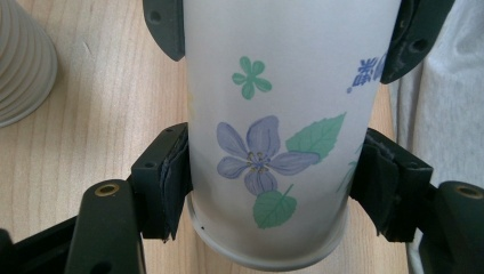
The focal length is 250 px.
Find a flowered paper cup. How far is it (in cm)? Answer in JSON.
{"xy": [287, 56], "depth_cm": 4.5}
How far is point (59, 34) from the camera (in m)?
0.14
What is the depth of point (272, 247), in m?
0.07
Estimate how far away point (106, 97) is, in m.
0.14
